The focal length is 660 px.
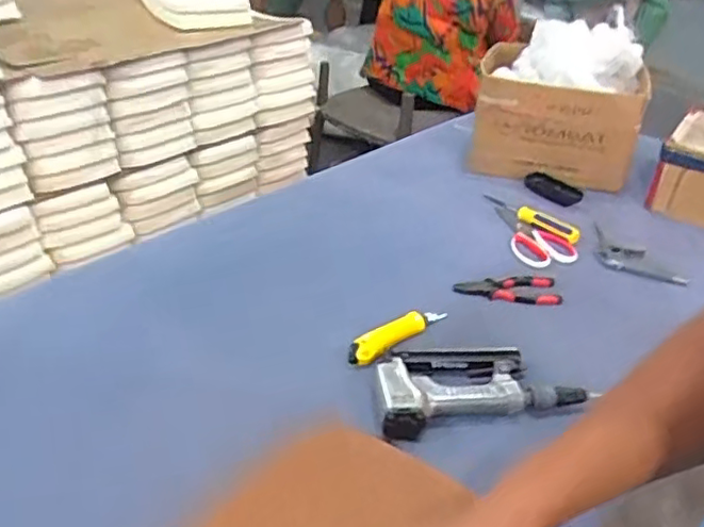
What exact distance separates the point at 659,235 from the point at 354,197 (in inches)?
21.29

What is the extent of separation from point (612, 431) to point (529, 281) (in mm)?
572

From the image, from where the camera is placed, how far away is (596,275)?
3.429 feet

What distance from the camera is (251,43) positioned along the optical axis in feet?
5.82

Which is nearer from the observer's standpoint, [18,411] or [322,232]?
[18,411]

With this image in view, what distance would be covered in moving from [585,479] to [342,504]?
9.12 inches

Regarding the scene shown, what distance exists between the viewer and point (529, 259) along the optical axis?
106.9cm

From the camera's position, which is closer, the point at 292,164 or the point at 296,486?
the point at 296,486

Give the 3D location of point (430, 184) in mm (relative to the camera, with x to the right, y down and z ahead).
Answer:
(151, -151, 1264)

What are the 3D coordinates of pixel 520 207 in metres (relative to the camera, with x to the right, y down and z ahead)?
(0.303, -0.102, 1.188)

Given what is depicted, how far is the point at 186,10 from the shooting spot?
182.9 centimetres

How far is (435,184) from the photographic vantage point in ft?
4.13

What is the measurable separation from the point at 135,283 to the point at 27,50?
1.07 metres

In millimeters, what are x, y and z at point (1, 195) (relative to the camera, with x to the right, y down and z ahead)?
(-802, -156, 1514)

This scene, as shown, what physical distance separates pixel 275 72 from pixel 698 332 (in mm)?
1617

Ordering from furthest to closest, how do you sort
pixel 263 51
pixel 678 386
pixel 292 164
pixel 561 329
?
pixel 292 164 > pixel 263 51 > pixel 561 329 > pixel 678 386

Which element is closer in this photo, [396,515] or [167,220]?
[396,515]

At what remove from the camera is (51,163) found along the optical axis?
157.5 centimetres

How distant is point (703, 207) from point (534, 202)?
0.30 m

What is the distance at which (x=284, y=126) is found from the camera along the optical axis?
2.01 meters

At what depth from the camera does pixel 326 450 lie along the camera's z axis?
2.104 feet

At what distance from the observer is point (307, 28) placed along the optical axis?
188.2cm

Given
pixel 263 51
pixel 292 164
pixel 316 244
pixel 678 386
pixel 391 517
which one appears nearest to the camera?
pixel 678 386
